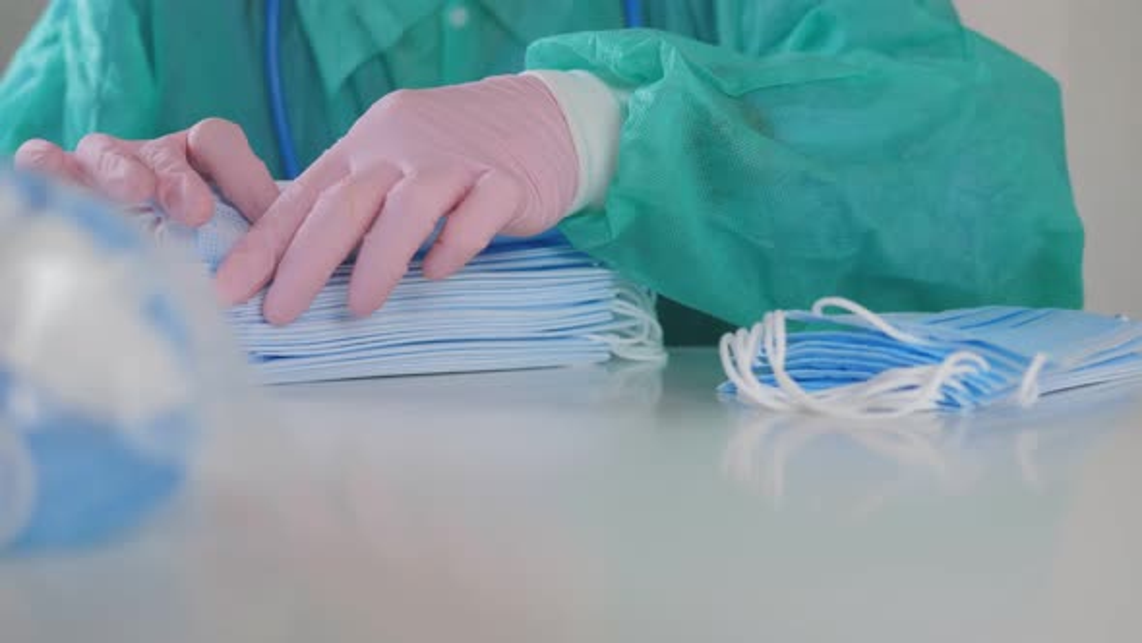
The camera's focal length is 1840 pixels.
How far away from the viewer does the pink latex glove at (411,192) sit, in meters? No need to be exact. 0.68 m
